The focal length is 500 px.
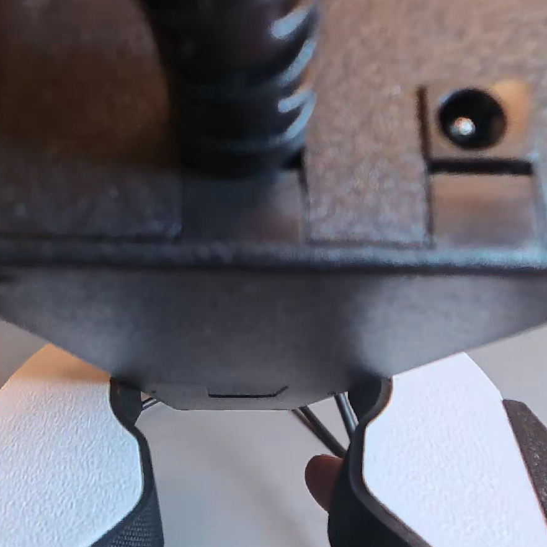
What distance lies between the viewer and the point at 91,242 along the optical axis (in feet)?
0.135

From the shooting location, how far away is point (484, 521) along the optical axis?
0.067 metres

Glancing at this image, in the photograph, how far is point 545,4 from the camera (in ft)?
0.165

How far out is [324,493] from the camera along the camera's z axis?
0.439ft

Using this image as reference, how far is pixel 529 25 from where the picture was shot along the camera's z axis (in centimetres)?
5.0

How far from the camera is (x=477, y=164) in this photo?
0.148 feet

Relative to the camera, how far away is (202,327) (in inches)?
2.31

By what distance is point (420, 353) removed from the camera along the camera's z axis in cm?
7.0
